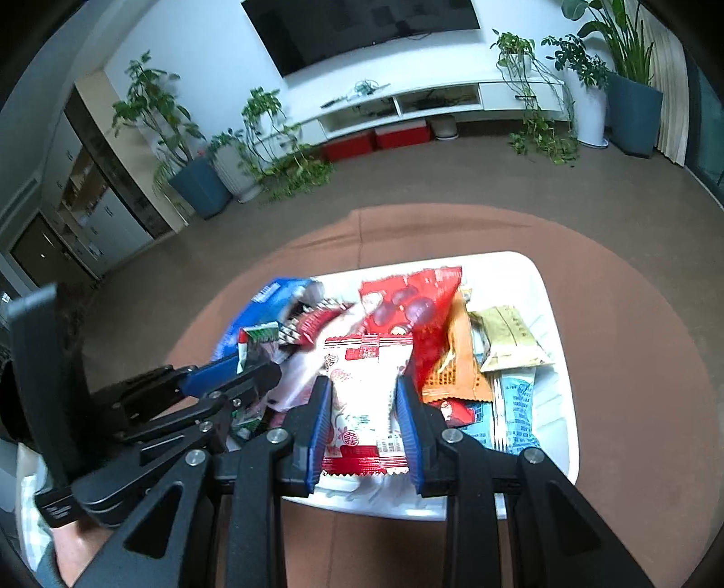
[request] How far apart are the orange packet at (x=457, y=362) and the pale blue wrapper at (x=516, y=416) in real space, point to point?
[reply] 0.051 meters.
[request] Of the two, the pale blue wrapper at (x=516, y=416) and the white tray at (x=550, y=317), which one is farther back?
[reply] The white tray.
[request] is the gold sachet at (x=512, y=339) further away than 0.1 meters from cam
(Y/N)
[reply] Y.
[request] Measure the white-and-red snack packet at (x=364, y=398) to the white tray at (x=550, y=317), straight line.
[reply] 0.148 meters.
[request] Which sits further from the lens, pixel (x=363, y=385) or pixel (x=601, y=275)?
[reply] Pixel (x=601, y=275).
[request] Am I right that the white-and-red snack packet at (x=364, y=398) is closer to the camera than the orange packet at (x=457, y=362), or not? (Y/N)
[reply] Y.
